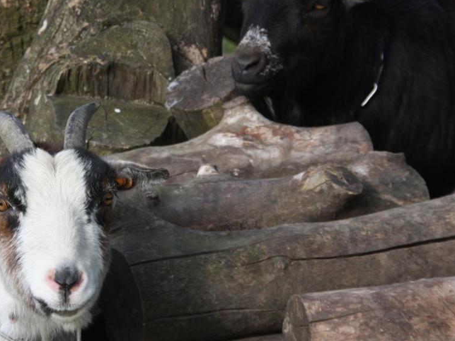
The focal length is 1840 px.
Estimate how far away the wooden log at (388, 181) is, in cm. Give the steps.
Opposite edges: (336, 216), (429, 195)
Real span ≈ 38.0 cm
Span in the image = √((429 − 336)² + (216 − 195)²) = 95 px
Distance = focal length × real span / span in the image = 1840 × 38.0 / 95 = 736.0 cm
